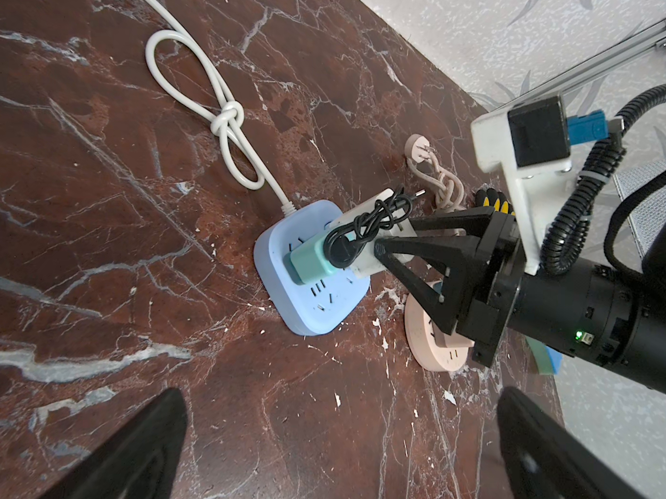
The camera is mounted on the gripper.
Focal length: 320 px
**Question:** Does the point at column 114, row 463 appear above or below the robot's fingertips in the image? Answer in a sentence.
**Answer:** In the image, the point at column 114, row 463 is below the robot's fingertips.

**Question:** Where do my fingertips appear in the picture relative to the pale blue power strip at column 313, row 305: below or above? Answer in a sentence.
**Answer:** The fingertips appear below the pale blue power strip at column 313, row 305 in the picture.

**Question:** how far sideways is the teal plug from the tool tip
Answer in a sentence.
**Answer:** The off-center distance of the teal plug from the gripper centerline is 0.020 m to the left.

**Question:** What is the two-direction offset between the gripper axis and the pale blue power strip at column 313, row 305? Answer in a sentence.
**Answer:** To line the gripper up with the pale blue power strip at column 313, row 305 in its own frame, it should move 0.023 m to the left and 0.089 m down.

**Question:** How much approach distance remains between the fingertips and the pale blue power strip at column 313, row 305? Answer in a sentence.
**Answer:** The forward distance from the fingertips along the gripper's pointing direction to the pale blue power strip at column 313, row 305 is 0.147 m.

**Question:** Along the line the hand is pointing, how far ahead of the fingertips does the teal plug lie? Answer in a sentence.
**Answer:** Projected onto the approach axis, the distance from the fingertips to the teal plug comes to 0.133 m.

